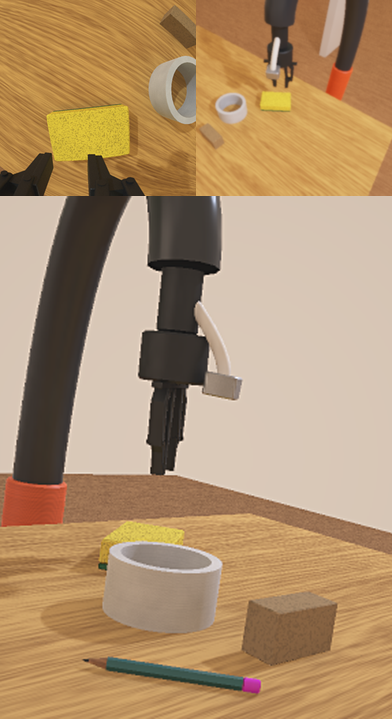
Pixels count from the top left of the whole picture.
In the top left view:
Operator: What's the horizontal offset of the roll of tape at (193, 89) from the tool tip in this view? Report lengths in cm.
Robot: 19 cm right
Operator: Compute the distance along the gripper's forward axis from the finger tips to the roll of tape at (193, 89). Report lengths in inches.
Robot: about 3 in
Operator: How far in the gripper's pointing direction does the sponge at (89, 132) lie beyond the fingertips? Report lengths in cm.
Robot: about 7 cm
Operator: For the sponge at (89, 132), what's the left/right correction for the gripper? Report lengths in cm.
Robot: 2 cm right
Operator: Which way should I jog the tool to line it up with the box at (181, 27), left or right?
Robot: right
